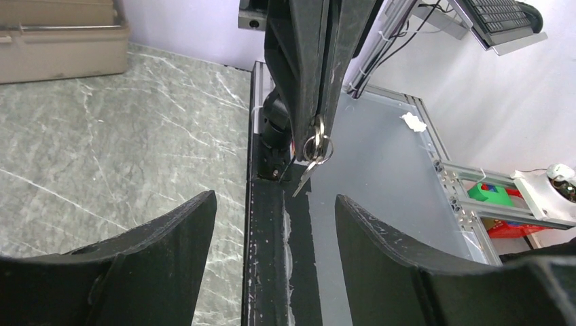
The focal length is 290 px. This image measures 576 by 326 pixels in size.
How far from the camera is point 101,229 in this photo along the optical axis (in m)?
0.43

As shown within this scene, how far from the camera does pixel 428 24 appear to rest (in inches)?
29.61

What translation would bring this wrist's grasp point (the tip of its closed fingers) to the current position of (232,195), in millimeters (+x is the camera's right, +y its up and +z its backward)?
(-94, -40, -390)

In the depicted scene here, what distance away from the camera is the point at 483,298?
0.04m

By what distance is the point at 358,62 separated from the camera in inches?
32.35

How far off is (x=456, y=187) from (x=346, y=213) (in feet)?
2.58

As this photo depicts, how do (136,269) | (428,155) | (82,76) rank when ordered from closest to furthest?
(136,269), (82,76), (428,155)

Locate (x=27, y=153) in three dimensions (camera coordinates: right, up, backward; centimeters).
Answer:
(-41.4, 1.9, -46.3)

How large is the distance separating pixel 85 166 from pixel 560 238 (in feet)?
7.73

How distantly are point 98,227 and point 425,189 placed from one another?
69.5 cm

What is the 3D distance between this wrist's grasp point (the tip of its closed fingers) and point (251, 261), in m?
0.36

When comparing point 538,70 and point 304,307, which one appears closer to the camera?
point 304,307

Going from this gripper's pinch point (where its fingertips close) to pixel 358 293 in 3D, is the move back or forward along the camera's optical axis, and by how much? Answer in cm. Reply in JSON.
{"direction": "back", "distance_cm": 5.0}

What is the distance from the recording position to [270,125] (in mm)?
581

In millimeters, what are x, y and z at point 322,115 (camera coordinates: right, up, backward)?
(16, 23, -135)

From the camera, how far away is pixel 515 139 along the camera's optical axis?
128.6cm

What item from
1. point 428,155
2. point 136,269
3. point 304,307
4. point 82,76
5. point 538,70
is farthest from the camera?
point 538,70

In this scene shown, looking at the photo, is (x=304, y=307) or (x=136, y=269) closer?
(x=136, y=269)

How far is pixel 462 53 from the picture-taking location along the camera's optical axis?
955mm

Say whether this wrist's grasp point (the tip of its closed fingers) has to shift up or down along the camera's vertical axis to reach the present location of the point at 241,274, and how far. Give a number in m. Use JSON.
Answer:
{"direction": "down", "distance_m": 0.155}

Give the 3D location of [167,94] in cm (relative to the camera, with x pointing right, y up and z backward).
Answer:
(-26.0, 15.2, -63.5)

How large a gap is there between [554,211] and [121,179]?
3.372 ft

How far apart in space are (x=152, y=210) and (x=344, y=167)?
412 mm

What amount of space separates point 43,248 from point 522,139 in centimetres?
165.3

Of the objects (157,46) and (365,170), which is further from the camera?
(157,46)

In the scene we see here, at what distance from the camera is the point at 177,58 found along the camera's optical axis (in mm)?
718

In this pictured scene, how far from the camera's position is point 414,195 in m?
0.70
